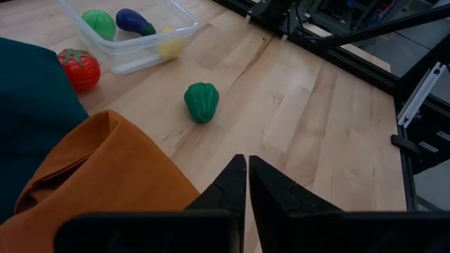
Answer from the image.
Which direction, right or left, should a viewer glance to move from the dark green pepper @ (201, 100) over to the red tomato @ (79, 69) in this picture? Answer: left
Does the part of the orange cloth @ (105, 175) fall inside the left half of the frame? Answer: yes
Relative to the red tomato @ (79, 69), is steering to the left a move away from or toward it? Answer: toward
